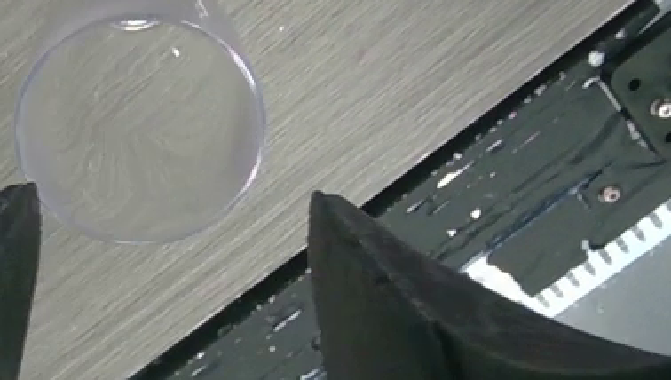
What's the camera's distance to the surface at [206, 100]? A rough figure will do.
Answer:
The camera is 151 millimetres from the surface at [206, 100].
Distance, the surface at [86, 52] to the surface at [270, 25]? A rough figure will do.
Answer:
~230 millimetres
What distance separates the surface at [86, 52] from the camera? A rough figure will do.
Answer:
142 millimetres, roughly.
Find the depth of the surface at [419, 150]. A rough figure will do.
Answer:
418 millimetres, roughly.
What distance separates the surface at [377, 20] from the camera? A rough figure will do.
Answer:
The surface at [377, 20] sits about 378 millimetres away.
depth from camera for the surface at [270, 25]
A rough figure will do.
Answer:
That's 366 millimetres.
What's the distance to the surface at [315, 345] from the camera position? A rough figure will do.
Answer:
Maybe 462 millimetres.
